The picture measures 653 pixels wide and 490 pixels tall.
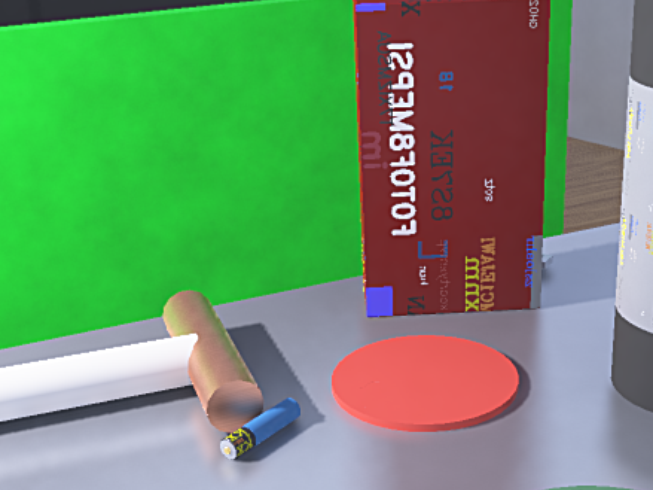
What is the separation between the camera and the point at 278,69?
1002 mm

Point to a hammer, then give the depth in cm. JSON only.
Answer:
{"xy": [95, 379], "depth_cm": 53.1}

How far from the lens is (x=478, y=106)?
57.8cm

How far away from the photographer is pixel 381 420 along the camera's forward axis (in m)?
0.510

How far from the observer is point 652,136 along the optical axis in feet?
1.546

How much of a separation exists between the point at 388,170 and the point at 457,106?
0.160ft

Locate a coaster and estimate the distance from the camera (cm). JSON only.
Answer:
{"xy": [424, 383], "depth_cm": 53.9}

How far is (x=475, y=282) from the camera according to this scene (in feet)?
2.015

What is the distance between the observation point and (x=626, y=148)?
1.623ft

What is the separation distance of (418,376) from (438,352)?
0.027m

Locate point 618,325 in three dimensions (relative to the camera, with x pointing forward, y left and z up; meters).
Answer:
(0.523, -0.138, -0.038)

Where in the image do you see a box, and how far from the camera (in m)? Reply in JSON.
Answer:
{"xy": [451, 146], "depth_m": 0.586}

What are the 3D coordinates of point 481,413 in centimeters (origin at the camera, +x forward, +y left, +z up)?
(51.0, -7.1, -7.7)

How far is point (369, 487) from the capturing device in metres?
0.466

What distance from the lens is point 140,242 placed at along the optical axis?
1.005m
